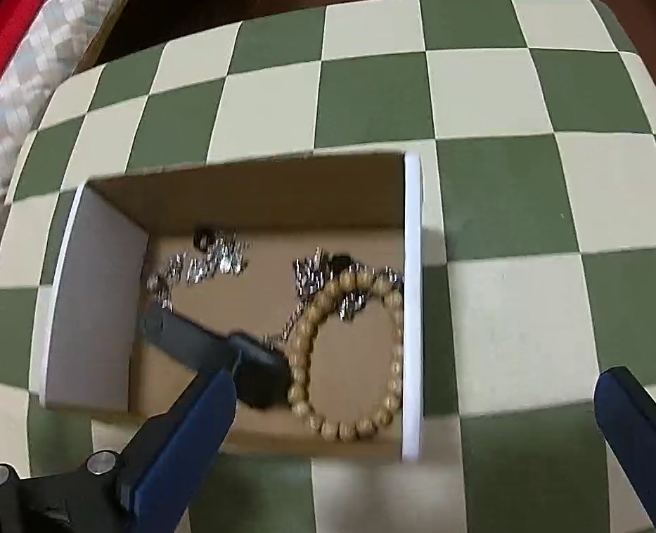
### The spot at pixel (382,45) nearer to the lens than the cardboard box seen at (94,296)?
no

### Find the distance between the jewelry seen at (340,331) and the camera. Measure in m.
0.226 meters

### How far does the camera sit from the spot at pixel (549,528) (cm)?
16.9 centimeters

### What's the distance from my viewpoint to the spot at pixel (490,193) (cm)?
23.2 centimeters

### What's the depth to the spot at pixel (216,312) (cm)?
24.5 centimeters

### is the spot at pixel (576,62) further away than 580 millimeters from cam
no

